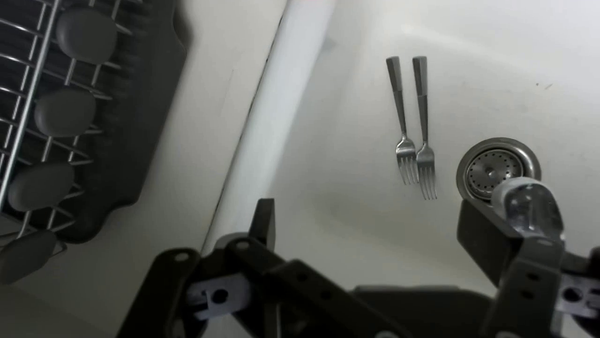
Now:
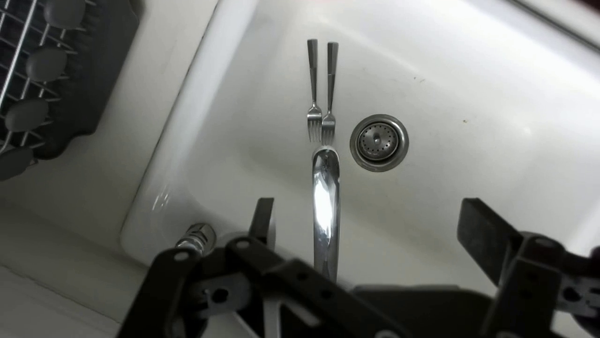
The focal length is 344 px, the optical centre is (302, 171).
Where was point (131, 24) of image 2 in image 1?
[177, 56]
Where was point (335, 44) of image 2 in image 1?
[423, 58]
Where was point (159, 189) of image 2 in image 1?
hidden
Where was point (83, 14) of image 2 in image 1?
[115, 47]
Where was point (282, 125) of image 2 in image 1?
[365, 167]
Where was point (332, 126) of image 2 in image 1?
[430, 162]
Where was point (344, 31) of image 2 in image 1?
[435, 38]
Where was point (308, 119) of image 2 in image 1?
[398, 156]
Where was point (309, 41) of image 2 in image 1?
[389, 60]
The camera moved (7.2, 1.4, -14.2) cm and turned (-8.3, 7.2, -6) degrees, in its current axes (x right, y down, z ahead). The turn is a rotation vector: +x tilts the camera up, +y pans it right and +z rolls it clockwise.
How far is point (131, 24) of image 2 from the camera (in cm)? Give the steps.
Match in image 1: (177, 56)
Lens distortion: small
Without the rotation = (177, 56) rotated by (8.3, -7.2, 6) degrees = (132, -28)
Disparity in y = -28 - 24 = -52 px
Pixels from centre = -28 - 171 = -199 px
Depth = (focal length * move down - pixels from centre * move ahead) / disparity = (344 * 1.4 - (-199) * (-14.2)) / (-52) = (481.6 - 2825.8) / (-52) = -2344.2 / (-52) = 45.1 cm
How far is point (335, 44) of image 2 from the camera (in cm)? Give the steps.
Match in image 1: (423, 58)
Lens distortion: small
Without the rotation = (423, 58) rotated by (8.3, -7.2, 6) degrees = (395, 17)
Disparity in x = 395 - 335 = 60 px
Pixels from centre = 395 - 302 = 93 px
Depth = (focal length * move right - pixels from centre * move ahead) / disparity = (344 * 7.2 - 93 * (-14.2)) / 60 = (2476.8 - (-1320.6)) / 60 = 3797.4 / 60 = 63.3 cm
